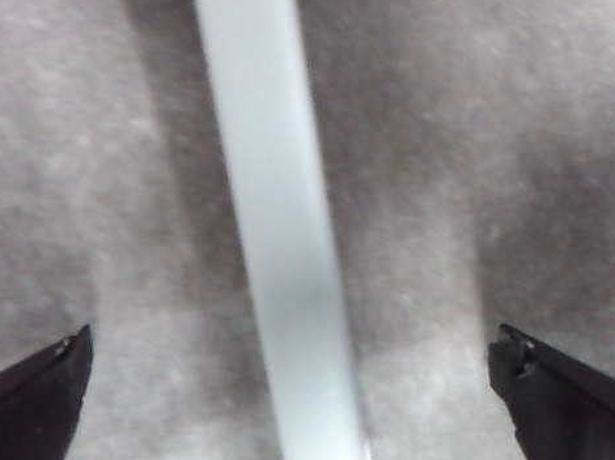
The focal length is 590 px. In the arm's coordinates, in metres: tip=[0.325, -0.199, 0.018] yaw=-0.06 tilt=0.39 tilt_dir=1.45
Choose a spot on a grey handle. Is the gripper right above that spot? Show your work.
Grey handle: at (278, 241)
Where the gripper would land: (294, 347)
Gap right in the picture ≈ -0.003 m
Gap up in the picture ≈ 0.024 m
Picture right, in the arm's axes = (cos(yaw), sin(yaw)) = (cos(-0.06), sin(-0.06)) = (0.998, -0.060)
Picture up, in the arm's axes = (-sin(yaw), cos(yaw)) = (0.060, 0.998)
Move = gap right × picture right + gap up × picture up = -0.003 × (0.998, -0.060) + 0.024 × (0.060, 0.998) = (-0.002, 0.024) m
Target = tip + move = (0.325, -0.199) + (-0.002, 0.024) = (0.323, -0.175) m
Distance to move = √((-0.002)² + 0.024²) = 0.024 m
Lined up (within 0.02 m)? 0.024 ≥ 0.02, so no
